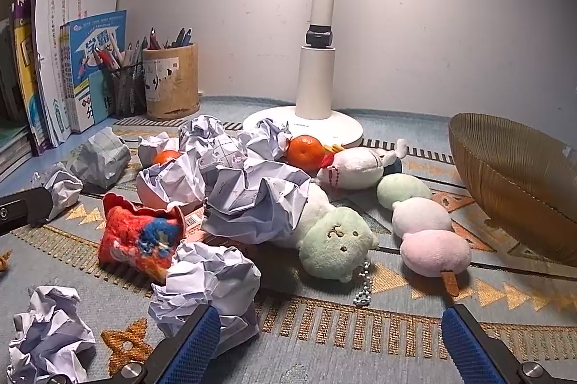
Question: How wide is the green plush at (338, 243), for grasping purposes?
Answer: 4.1 cm

Question: Distance from camera: which is greater, the red plush pouch at (142, 239) or the paper ball at (209, 284)?
Answer: The red plush pouch

Question: Camera-wise, the white lamp at (321, 77) or the pink plush at (437, 253), which is closer?
Answer: The pink plush

